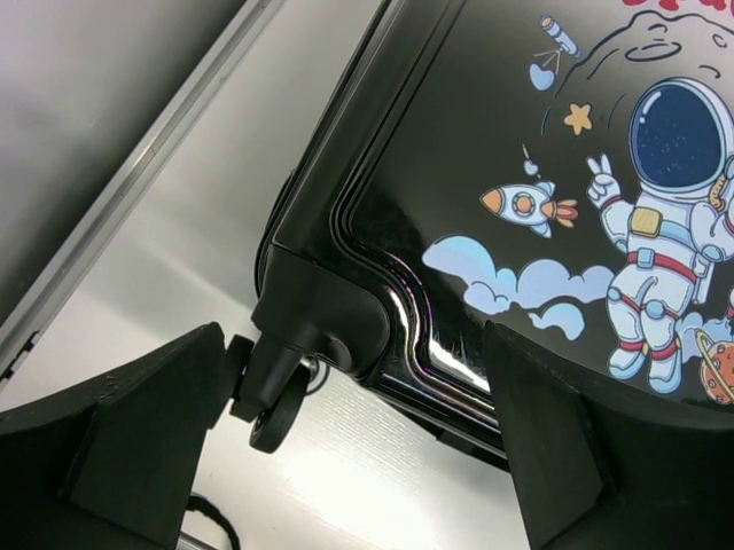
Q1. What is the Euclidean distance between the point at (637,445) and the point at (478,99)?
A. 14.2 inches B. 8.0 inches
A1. B. 8.0 inches

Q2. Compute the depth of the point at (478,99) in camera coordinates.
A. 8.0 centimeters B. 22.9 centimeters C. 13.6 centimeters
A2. B. 22.9 centimeters

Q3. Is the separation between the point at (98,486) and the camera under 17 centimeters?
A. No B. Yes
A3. B. Yes

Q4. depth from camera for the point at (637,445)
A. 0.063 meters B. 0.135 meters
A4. A. 0.063 meters

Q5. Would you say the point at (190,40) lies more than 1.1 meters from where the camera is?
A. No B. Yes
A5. A. No

